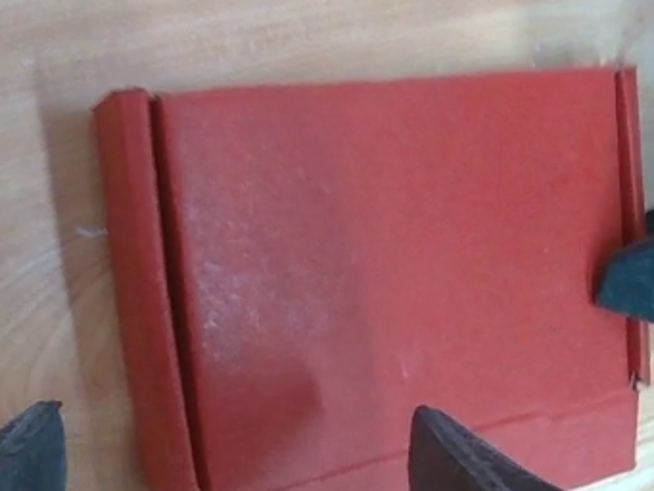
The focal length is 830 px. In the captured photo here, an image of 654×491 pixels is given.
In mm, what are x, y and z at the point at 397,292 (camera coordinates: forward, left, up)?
(174, -14, -10)

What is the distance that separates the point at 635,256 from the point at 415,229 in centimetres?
5.7

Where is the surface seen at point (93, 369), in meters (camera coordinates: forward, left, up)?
(0.169, 0.049, -0.026)

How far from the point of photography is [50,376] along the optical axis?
6.49 inches

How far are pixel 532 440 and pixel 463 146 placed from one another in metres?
0.07

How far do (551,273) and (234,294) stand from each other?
0.08 m

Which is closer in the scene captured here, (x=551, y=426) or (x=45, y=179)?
(x=45, y=179)

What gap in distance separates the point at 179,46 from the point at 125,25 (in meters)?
0.01

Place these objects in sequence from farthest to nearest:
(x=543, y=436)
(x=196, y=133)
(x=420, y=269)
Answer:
1. (x=543, y=436)
2. (x=420, y=269)
3. (x=196, y=133)

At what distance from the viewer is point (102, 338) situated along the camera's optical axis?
171 millimetres

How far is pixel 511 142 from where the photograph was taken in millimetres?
192

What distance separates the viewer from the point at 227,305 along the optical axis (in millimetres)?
156

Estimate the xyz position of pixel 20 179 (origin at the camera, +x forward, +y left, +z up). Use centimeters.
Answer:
(16.2, 6.1, 1.3)

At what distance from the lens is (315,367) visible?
0.16 m

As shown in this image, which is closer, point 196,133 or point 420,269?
point 196,133

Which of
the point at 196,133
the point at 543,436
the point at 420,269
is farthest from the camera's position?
the point at 543,436

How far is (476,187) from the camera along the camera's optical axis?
0.19m

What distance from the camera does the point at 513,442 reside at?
193mm

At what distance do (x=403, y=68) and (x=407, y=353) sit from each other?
2.91 inches

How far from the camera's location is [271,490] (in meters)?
0.16

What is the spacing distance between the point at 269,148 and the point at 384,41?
0.06 m

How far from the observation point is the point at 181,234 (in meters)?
0.15
